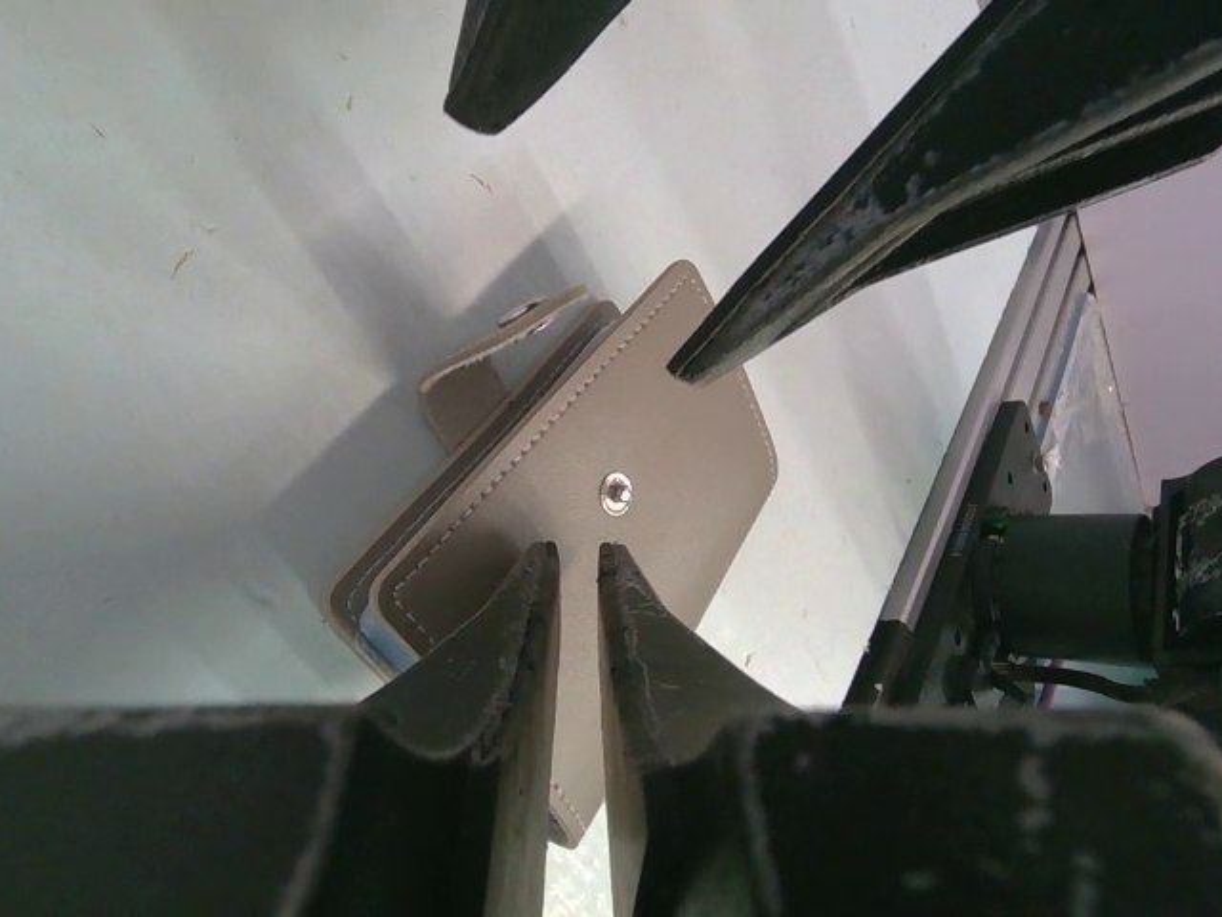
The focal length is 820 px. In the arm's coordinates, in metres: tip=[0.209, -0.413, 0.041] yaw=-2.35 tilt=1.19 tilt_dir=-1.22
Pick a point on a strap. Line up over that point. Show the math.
Strap: at (459, 390)
Spot straight below the gripper: (464, 559)
Offset right in the picture ~ -0.003 m
Offset up in the picture ~ 0.035 m
Picture right, in the arm's axes = (cos(yaw), sin(yaw)) = (cos(-2.35), sin(-2.35)) = (-0.703, -0.711)
Picture up, in the arm's axes = (-sin(yaw), cos(yaw)) = (0.711, -0.703)
Move = offset right * picture right + offset up * picture up = -0.003 * (-0.703, -0.711) + 0.035 * (0.711, -0.703) = (0.027, -0.022) m
Target = tip + move = (0.209, -0.413) + (0.027, -0.022) = (0.236, -0.435) m
Length of the move = sqrt(0.027**2 + (-0.022)**2) = 0.035 m
Lined up before the move (within 0.02 m)? 0.035 >= 0.02, so no
